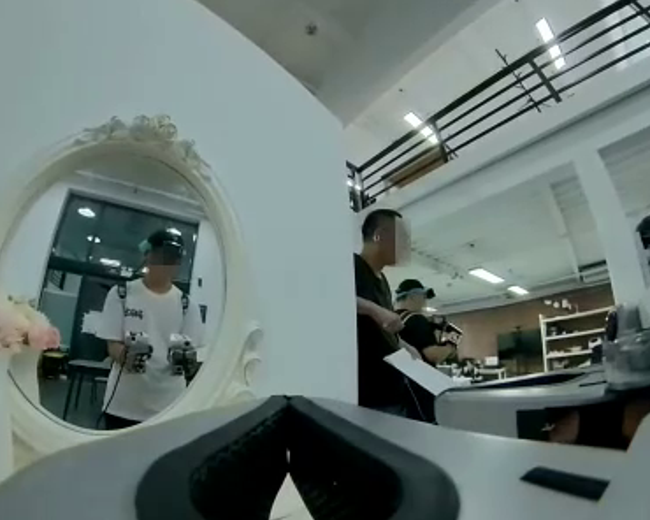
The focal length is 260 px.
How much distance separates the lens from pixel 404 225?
4.004ft

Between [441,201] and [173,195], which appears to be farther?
[441,201]

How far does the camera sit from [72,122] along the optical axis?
370 millimetres

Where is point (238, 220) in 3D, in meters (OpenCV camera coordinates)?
(-0.195, -0.091, 0.573)

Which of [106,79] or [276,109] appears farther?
[276,109]

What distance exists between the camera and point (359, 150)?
5.148 meters

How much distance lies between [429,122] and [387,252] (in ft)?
8.939

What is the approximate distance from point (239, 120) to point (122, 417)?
2.547 ft

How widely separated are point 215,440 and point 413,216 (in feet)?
10.070

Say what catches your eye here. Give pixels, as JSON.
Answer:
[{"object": "mirror", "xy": [129, 294]}]

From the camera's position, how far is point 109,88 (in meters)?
0.437

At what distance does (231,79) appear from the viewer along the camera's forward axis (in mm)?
710

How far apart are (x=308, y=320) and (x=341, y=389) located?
0.221 meters

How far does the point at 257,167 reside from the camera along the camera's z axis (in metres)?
0.680

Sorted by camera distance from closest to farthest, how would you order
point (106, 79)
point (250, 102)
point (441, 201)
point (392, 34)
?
1. point (106, 79)
2. point (250, 102)
3. point (441, 201)
4. point (392, 34)

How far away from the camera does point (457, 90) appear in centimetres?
408.3

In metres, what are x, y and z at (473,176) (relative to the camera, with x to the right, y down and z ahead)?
(1.473, -0.816, 2.451)

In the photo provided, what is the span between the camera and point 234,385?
470 mm
